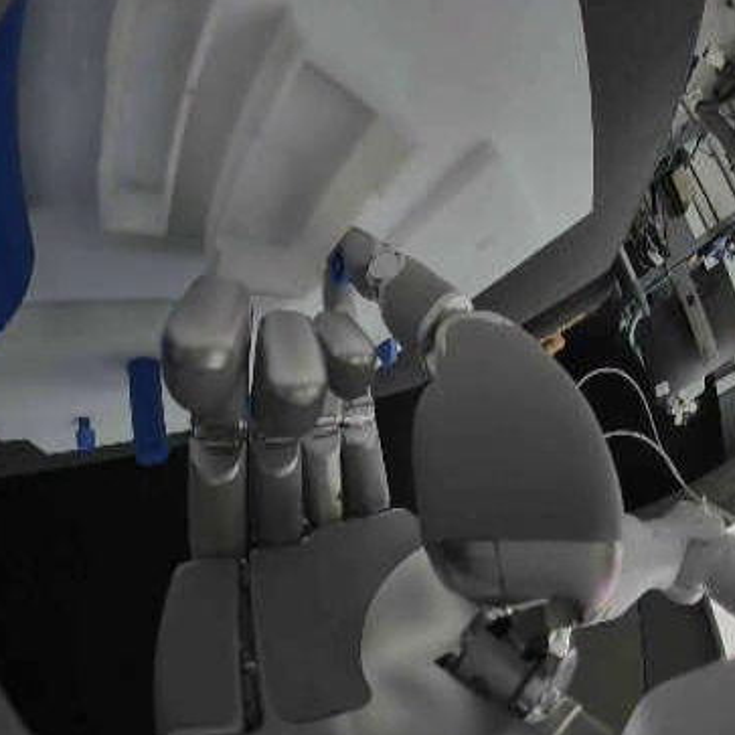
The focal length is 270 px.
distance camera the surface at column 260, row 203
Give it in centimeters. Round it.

~8 centimetres

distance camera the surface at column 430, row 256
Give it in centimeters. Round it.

~15 centimetres

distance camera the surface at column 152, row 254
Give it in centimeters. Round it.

~8 centimetres

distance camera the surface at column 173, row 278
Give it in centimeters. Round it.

~9 centimetres

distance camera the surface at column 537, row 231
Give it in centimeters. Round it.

~17 centimetres

